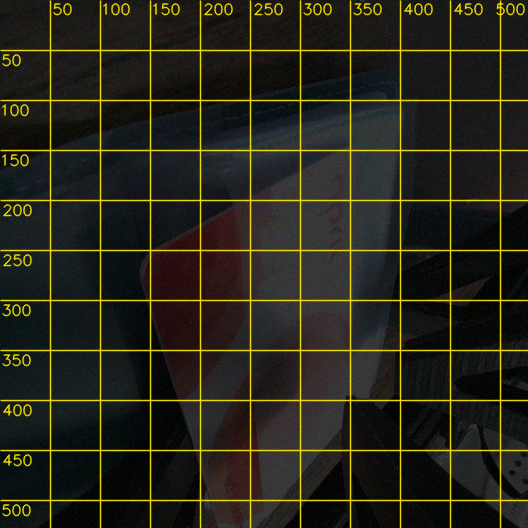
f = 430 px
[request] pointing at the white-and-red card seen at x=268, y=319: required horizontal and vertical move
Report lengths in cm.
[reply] 0.1 to the left, 2.7 up
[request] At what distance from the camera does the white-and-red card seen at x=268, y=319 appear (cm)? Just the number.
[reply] 8.3
